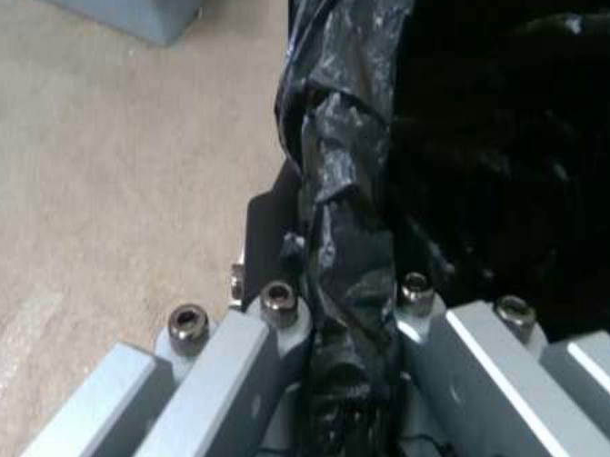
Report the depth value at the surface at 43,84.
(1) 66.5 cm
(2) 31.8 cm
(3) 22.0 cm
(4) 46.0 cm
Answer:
1
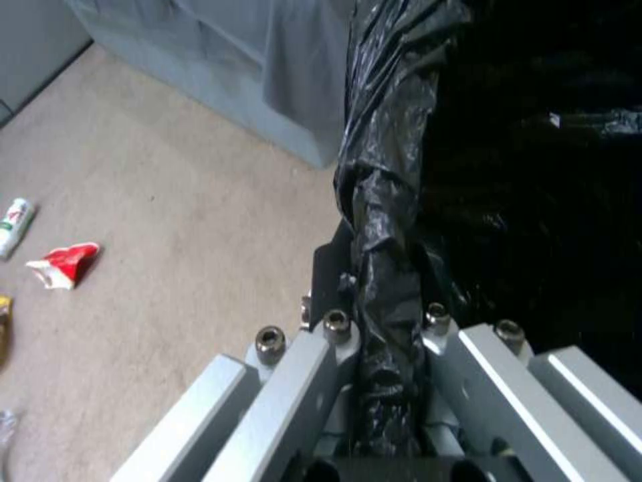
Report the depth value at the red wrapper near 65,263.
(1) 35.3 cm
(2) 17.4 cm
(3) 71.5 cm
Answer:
3
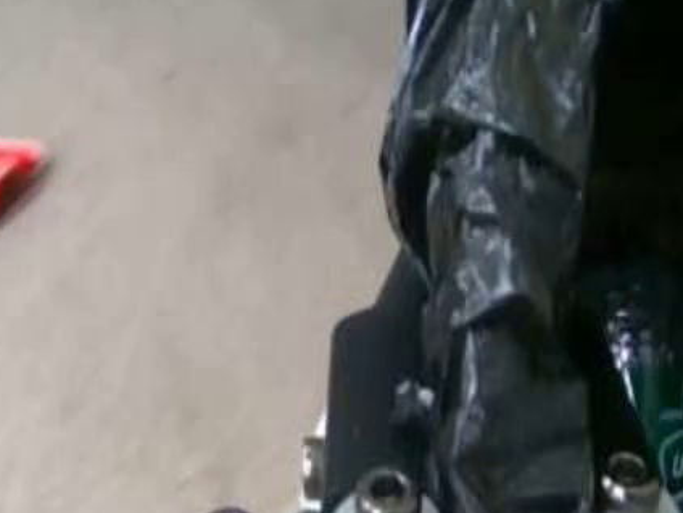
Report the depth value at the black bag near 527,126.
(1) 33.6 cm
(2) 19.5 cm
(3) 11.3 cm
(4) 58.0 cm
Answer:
3
